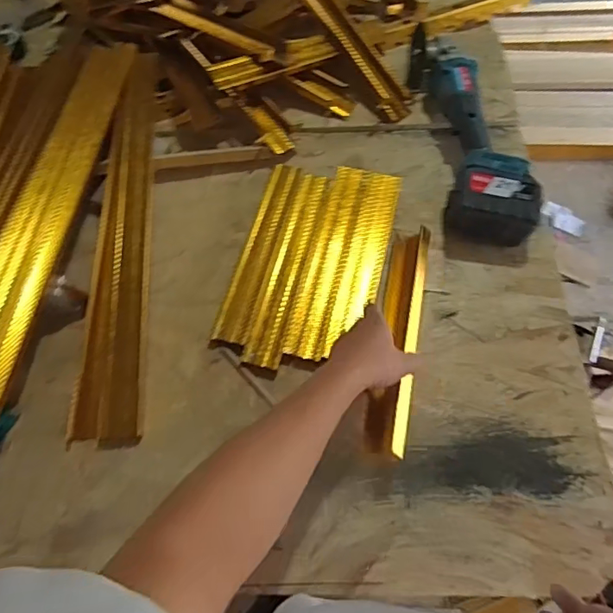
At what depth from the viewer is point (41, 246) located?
2.110 feet

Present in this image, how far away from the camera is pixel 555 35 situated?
2.090 m

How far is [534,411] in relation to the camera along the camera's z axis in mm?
619

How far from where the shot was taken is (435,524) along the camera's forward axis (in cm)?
59.2

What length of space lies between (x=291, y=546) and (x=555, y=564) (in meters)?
0.282

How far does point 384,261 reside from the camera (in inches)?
27.35

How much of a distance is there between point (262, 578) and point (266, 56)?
2.246 feet

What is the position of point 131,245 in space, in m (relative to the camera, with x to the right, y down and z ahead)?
(-0.243, -0.087, 0.689)

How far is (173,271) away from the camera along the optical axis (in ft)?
2.291

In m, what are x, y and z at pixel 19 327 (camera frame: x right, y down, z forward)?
(-0.333, 0.022, 0.586)

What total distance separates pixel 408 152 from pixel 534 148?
1.444 m

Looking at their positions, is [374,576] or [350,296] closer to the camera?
[374,576]

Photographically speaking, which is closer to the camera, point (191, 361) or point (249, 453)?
point (249, 453)

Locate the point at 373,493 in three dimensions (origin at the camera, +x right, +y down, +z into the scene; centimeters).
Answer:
(7.7, 21.1, 60.5)

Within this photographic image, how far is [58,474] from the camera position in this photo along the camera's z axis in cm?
62.2

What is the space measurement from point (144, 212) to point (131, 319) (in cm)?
16.2

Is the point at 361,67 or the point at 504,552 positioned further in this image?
the point at 361,67

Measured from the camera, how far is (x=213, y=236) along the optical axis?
0.736 m

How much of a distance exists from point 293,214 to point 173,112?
0.283 metres

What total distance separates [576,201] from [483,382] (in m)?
1.385

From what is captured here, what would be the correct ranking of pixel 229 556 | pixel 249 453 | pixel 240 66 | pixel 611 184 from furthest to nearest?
pixel 611 184, pixel 240 66, pixel 249 453, pixel 229 556

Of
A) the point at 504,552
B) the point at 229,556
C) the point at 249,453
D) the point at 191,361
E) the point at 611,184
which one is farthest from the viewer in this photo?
the point at 611,184

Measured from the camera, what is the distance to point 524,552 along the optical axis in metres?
0.572
